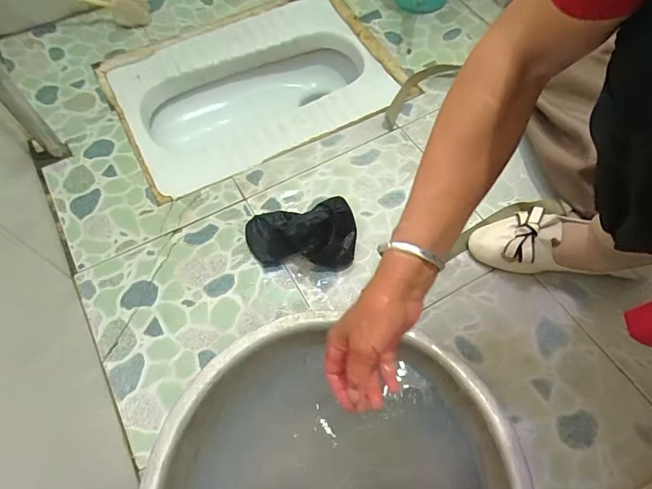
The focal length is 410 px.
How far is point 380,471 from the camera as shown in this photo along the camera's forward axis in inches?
18.70

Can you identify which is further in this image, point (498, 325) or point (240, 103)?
point (240, 103)

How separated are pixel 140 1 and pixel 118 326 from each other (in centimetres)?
73.4

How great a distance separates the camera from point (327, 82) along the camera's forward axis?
967 mm

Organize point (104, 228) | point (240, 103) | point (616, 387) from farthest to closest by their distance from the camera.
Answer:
point (240, 103), point (104, 228), point (616, 387)

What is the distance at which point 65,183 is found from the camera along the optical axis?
0.70m

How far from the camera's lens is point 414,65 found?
0.81 metres

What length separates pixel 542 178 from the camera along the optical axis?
66.7 centimetres

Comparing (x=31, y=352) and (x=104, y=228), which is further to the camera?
(x=104, y=228)

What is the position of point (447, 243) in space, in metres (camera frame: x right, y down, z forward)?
(0.102, 0.000, 0.351)

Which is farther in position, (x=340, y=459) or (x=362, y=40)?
(x=362, y=40)

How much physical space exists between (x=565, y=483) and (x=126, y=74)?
986mm

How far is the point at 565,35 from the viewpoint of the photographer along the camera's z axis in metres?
0.29

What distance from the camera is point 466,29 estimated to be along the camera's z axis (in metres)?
0.86

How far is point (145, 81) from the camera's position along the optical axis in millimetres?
841

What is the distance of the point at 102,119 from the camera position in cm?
77.1

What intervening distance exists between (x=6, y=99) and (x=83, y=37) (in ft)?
1.16

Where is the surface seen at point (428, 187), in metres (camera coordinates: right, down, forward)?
(0.084, -0.046, 0.342)

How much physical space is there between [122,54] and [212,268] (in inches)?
21.50

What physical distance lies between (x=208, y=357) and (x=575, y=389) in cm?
47.1

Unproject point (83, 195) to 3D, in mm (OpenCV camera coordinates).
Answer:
(-397, -79, 681)

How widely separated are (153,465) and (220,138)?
56.9cm

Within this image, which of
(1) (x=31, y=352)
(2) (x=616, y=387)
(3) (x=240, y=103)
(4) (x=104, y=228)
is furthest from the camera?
(3) (x=240, y=103)
